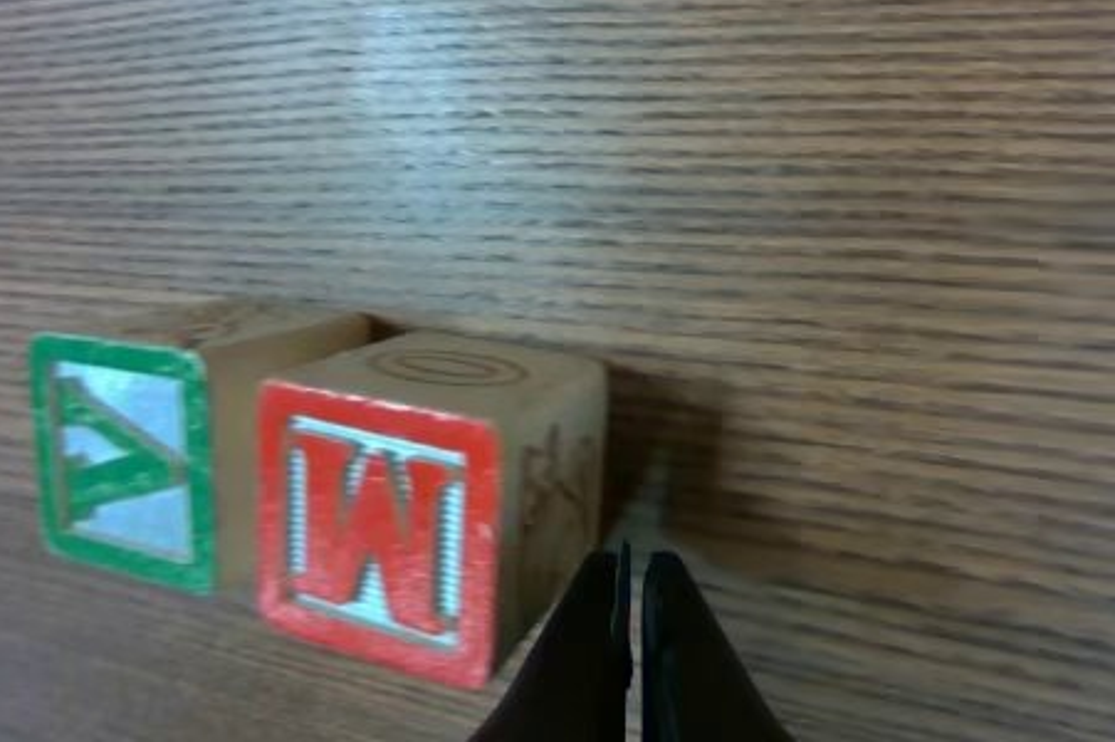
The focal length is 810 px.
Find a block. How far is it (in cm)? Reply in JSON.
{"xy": [431, 434], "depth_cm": 8.0}
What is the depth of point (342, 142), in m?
0.12
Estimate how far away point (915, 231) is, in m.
0.09
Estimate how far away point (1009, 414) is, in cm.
9.0
